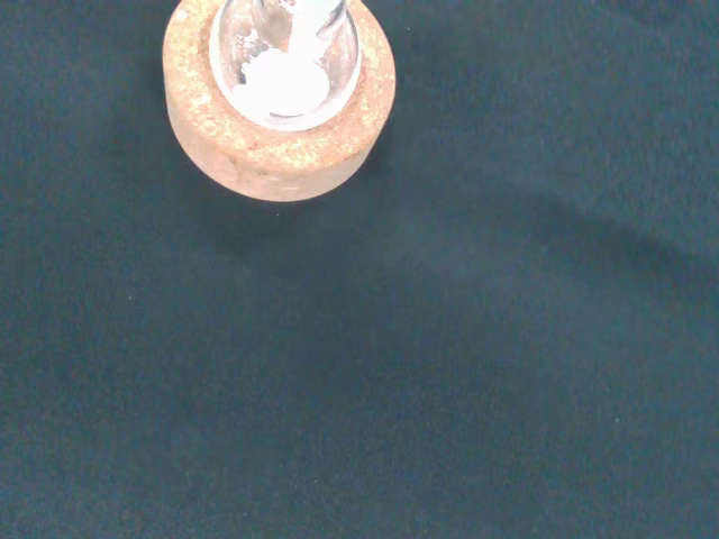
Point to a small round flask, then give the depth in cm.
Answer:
[288,62], 21.6 cm

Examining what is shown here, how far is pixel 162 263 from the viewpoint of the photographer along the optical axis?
0.766 ft

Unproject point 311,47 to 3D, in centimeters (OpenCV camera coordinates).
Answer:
(-1.6, -6.9, 21.2)

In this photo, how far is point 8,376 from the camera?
213 mm

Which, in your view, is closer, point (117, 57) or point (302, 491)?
point (302, 491)

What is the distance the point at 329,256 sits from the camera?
249 millimetres

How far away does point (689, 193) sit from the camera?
0.971 ft

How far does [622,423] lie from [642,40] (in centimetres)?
17.2

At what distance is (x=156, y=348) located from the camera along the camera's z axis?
226 millimetres

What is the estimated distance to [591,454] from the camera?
0.253 metres

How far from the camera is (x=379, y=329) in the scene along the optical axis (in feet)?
0.807

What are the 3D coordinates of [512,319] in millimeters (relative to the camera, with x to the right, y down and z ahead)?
(57, 19, 260)

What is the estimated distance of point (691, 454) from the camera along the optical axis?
10.36 inches

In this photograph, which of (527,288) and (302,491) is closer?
(302,491)

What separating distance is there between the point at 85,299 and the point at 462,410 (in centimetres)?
13.3

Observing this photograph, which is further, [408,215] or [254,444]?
[408,215]

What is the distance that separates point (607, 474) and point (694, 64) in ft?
0.628

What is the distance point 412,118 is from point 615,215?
0.304ft
